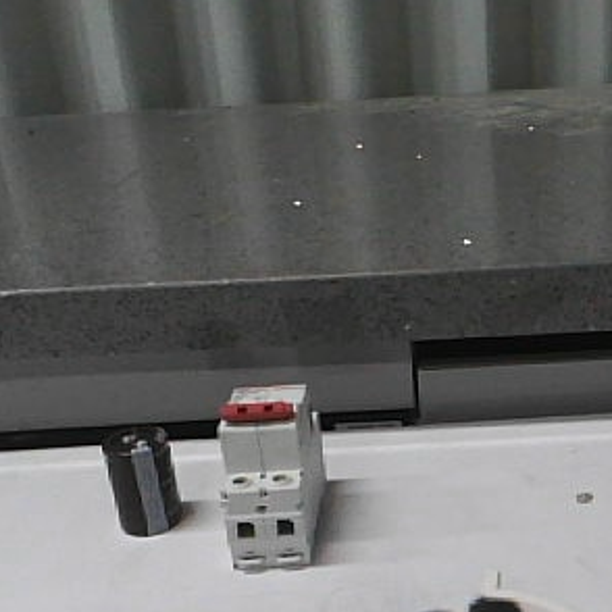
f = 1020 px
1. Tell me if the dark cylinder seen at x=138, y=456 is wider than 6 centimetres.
No
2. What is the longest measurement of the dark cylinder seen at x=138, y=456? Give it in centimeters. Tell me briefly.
Roughly 5.2 centimetres.
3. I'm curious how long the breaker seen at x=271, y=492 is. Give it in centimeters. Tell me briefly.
Approximately 8.0 centimetres.
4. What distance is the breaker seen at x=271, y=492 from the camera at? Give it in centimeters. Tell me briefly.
Approximately 44.5 centimetres.
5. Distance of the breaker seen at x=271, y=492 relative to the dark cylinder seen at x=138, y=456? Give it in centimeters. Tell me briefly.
Looks like 7.3 centimetres.
